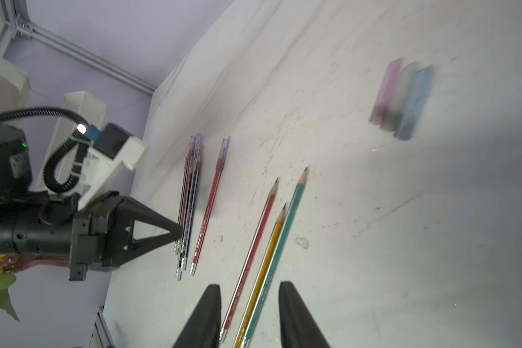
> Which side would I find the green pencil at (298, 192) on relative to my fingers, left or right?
right
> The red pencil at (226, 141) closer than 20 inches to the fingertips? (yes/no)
yes
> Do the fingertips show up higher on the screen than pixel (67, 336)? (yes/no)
yes
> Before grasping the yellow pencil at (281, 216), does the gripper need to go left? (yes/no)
no
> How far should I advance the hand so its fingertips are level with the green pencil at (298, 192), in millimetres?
116
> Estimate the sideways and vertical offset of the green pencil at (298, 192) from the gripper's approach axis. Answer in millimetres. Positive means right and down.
49, 21
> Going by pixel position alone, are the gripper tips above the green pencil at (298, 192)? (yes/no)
no
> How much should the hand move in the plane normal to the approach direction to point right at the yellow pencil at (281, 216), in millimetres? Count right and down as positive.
34, 46
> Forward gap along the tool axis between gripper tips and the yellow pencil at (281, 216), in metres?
0.114
